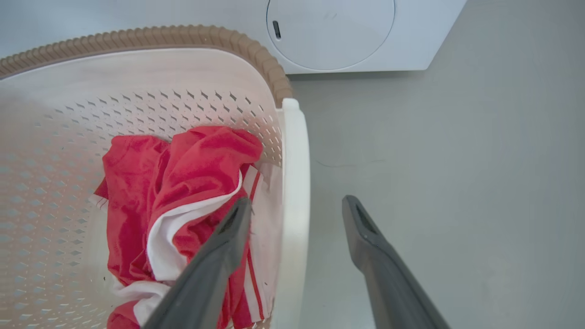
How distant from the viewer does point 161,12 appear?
7.57 inches

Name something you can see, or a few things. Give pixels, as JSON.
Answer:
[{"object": "round door", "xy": [328, 31]}]

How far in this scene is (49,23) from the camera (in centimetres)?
18.5

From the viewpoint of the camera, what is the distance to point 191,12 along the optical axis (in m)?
0.20

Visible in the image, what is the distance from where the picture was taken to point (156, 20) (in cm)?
19.9

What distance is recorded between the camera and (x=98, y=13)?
0.18 meters
